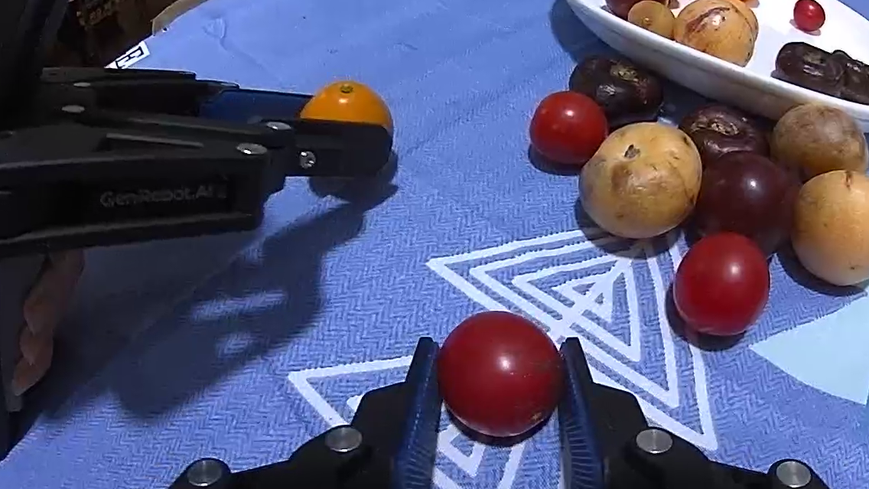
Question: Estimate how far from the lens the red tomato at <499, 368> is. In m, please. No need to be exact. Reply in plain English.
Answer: The range from the camera to the red tomato at <499, 368> is 0.11 m.

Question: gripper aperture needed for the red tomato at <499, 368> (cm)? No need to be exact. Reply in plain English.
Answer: In reality, the red tomato at <499, 368> is 3 cm wide.

